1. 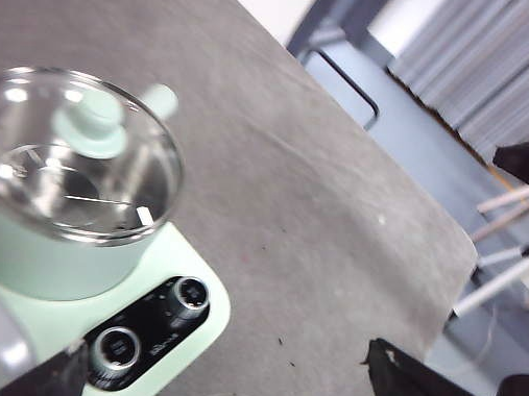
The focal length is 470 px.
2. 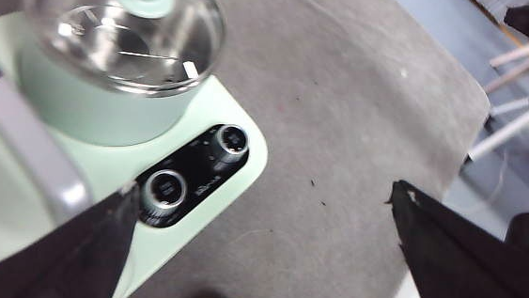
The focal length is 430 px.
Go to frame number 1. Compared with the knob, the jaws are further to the right in the image.
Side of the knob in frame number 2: left.
